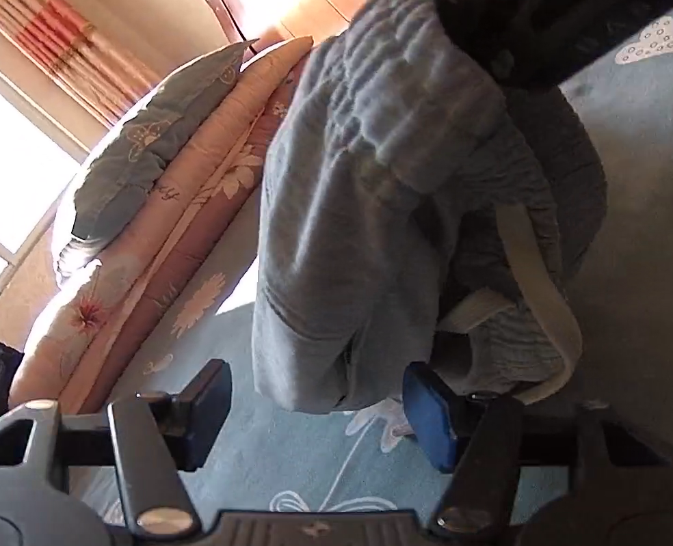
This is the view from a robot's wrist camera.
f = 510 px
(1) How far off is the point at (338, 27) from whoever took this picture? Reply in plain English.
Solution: The range from the camera to the point at (338, 27) is 1.41 m.
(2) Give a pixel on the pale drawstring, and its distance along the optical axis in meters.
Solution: (540, 290), 0.12 m
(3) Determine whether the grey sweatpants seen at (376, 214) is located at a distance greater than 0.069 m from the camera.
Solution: yes
